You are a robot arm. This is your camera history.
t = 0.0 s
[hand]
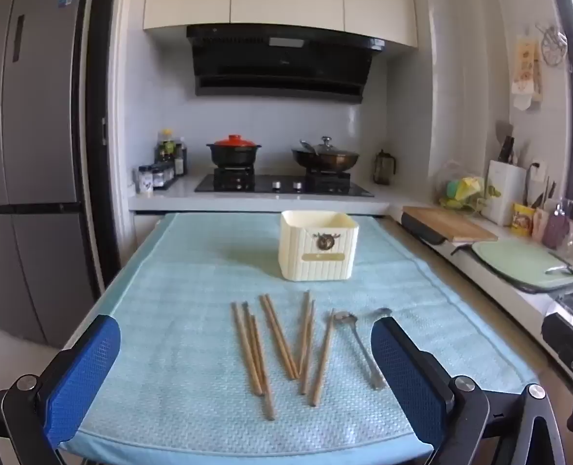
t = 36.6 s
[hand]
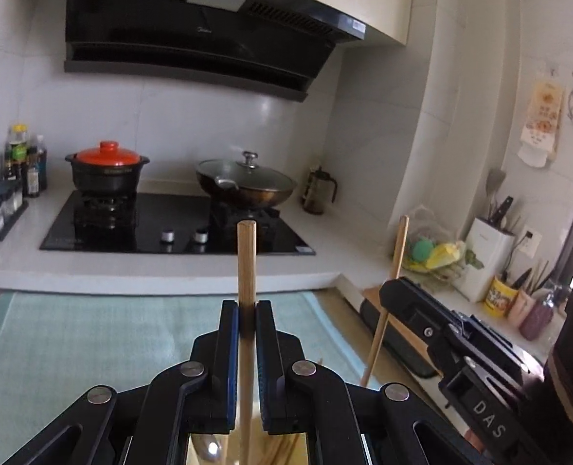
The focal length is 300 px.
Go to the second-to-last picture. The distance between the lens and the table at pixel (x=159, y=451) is 251 mm.
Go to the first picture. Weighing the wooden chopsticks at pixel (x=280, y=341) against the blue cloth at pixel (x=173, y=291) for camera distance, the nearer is the wooden chopsticks.
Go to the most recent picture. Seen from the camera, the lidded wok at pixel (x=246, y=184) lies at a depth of 804 mm.
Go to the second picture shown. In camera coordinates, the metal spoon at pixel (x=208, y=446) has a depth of 266 mm.
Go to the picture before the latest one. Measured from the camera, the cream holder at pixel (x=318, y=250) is 640 mm away.
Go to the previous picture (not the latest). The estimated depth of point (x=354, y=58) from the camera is 1303 mm.
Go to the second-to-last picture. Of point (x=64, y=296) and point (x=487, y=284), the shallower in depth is point (x=487, y=284).
